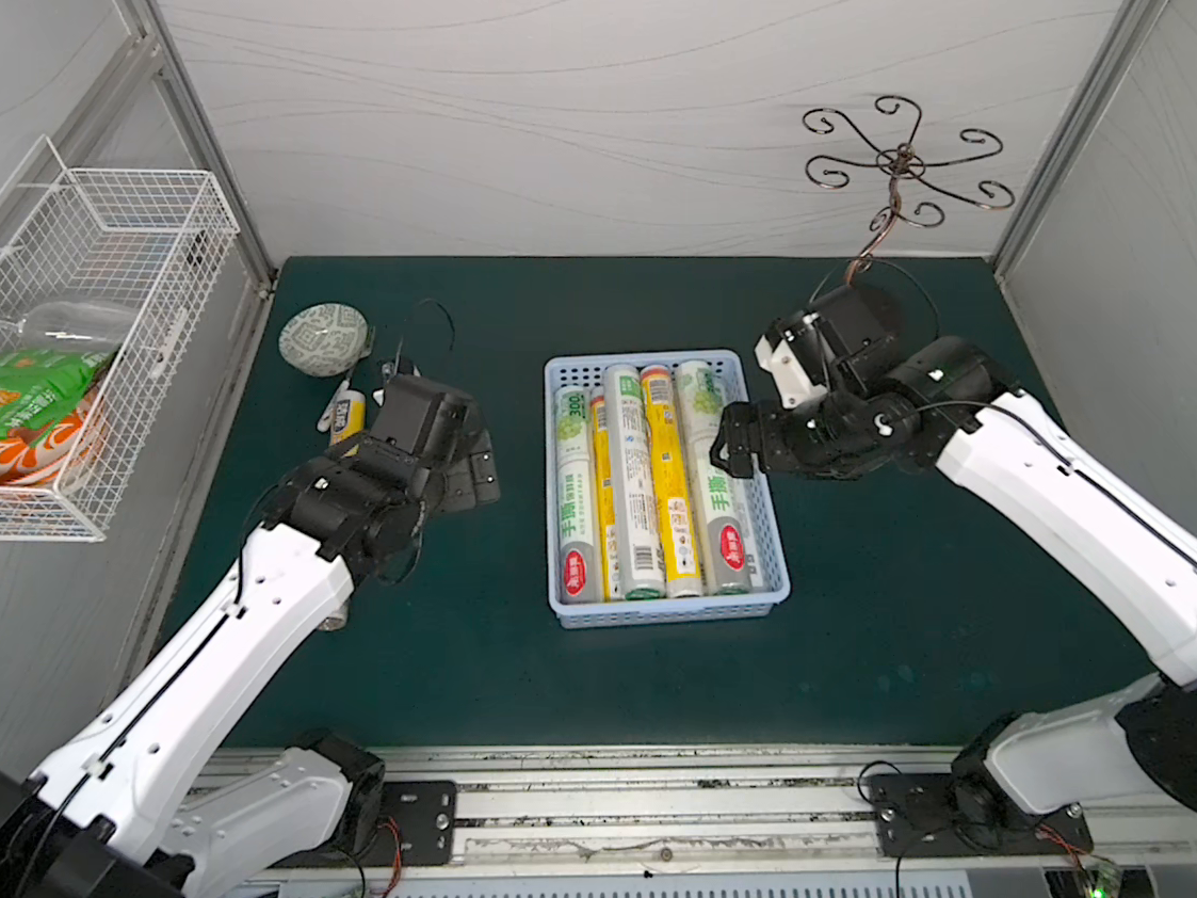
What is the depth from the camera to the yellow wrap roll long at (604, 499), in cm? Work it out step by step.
True size ≈ 26.4 cm
Opposite edges: (597, 395), (610, 603)
Size in pixels = √((610 - 597)² + (603 - 395)²) = 208 px
Focal length ≈ 780 px
Depth = focal length · true size / size in pixels = 780 · 26.4 / 208 = 99.0 cm
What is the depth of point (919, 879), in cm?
71.9
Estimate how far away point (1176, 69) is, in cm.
92.0
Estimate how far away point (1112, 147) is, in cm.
102.7
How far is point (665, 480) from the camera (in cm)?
90.1
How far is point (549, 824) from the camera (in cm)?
75.9
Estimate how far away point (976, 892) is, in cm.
71.6
